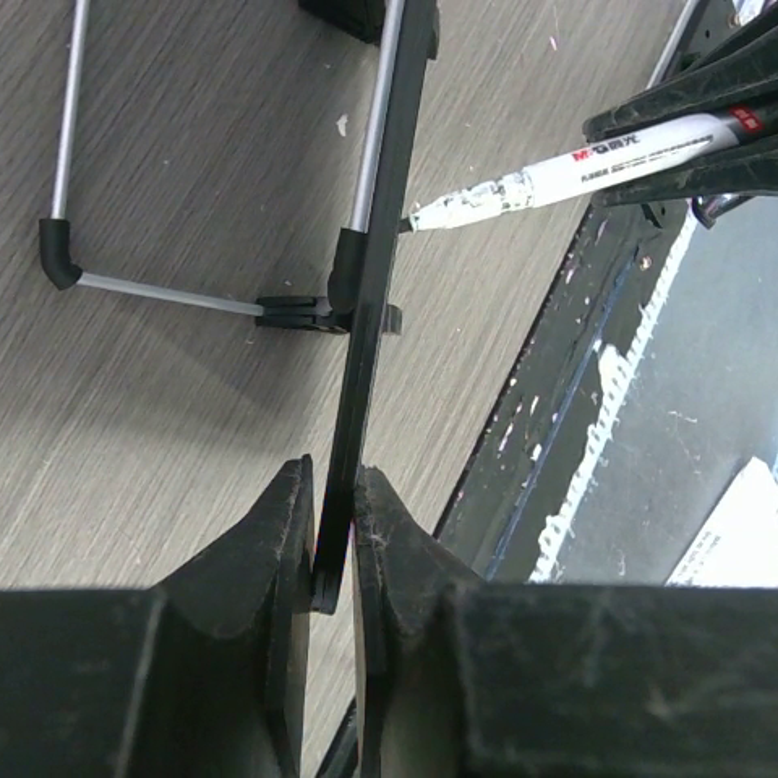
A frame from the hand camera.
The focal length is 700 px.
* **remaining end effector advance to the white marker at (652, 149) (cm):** 6.3
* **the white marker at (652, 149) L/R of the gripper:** right
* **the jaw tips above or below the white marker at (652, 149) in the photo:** below
